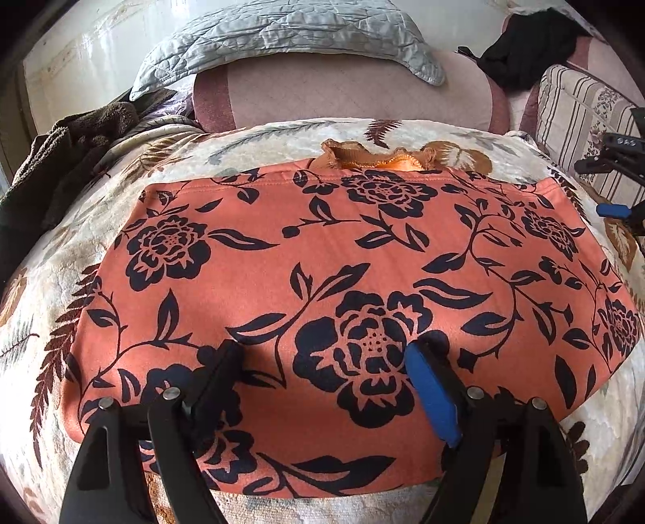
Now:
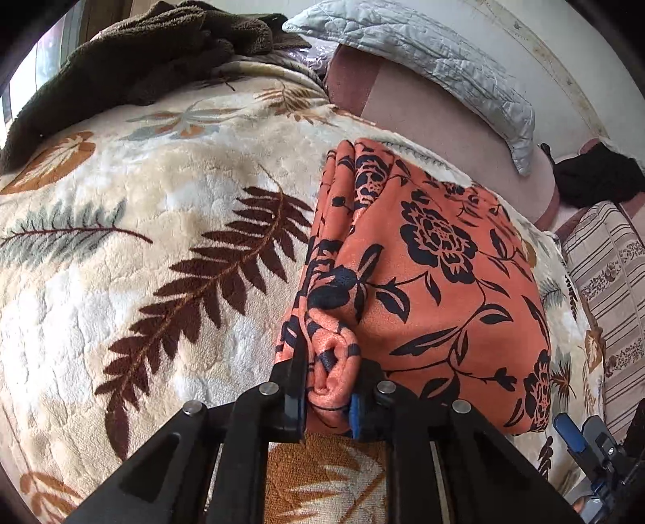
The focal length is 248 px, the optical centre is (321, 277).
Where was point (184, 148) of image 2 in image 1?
[49, 263]
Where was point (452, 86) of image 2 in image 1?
[291, 44]
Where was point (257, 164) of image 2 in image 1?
[98, 244]
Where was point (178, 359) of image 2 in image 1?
[49, 404]
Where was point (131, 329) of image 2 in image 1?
[35, 391]
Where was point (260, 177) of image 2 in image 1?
[97, 254]
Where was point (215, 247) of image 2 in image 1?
[61, 326]
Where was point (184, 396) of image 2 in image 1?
[51, 426]
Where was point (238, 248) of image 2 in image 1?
[72, 322]
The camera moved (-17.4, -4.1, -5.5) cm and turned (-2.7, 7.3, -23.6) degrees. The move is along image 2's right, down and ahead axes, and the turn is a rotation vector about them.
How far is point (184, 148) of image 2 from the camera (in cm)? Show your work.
Same point in image 1: (49, 263)
Lens distortion: too large to triangulate
Depth ≈ 15.9 cm
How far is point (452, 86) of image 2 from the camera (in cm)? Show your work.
Same point in image 1: (291, 44)
Lens distortion: too large to triangulate
Depth ≈ 32.5 cm
